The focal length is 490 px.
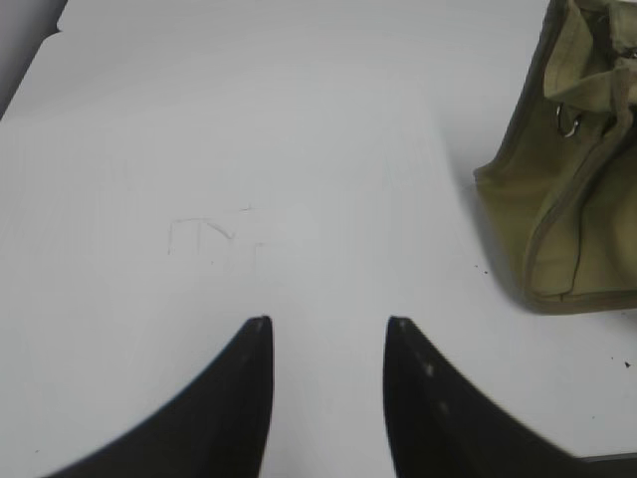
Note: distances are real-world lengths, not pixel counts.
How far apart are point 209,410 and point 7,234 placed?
1.040 ft

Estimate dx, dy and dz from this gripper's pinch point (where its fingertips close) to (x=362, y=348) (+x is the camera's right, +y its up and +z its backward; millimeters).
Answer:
(22, -39, -164)

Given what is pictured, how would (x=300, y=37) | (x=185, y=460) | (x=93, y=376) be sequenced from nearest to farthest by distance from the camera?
1. (x=185, y=460)
2. (x=93, y=376)
3. (x=300, y=37)

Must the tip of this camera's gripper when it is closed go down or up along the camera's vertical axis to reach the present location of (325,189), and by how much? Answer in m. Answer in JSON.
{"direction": "up", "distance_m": 0.058}

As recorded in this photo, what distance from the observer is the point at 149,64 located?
0.45 m

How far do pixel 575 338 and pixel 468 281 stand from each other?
6.7 cm

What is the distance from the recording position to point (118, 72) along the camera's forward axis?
1.452 ft

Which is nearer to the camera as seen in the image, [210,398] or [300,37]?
[210,398]

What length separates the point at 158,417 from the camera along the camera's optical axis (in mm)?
76

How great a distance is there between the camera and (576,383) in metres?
0.27

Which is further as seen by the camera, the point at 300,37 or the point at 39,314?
the point at 300,37

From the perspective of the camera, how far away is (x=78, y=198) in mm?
346

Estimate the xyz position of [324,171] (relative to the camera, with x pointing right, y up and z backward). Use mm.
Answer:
(3, 40, -365)

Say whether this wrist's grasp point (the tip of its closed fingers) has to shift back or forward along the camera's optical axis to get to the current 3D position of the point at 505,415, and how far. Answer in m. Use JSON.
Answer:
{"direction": "back", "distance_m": 0.042}

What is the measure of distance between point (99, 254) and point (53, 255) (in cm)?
2.8

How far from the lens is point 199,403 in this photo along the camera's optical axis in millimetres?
79

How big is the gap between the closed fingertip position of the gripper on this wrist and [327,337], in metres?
0.17

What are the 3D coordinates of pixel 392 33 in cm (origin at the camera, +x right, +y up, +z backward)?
(7.2, 19.3, -49.5)

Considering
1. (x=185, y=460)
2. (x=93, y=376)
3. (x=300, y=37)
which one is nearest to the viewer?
(x=185, y=460)

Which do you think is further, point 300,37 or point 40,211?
point 300,37

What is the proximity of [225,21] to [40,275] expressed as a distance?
1.056ft

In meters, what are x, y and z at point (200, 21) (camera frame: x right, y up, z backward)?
(-0.125, 0.210, -0.507)

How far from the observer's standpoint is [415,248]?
0.33 metres

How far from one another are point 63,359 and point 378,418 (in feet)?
0.59

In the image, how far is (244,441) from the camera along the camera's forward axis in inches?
3.40

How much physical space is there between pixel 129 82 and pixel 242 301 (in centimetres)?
24.7

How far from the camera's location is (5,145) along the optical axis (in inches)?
14.83
